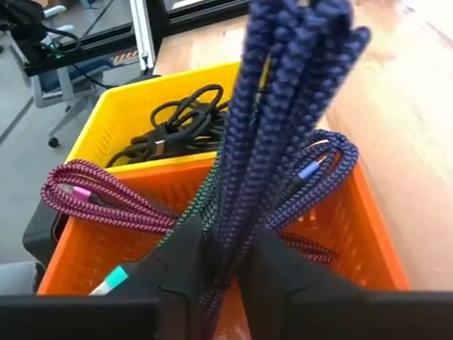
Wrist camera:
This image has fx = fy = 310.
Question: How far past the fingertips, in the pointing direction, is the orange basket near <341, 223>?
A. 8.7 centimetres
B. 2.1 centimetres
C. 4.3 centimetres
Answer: C.

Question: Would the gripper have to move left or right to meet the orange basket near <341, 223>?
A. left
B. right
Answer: B.

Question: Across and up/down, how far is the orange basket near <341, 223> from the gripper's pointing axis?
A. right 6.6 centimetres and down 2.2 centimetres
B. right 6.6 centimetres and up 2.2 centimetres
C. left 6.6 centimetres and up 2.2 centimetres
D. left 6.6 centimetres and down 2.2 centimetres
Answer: A.

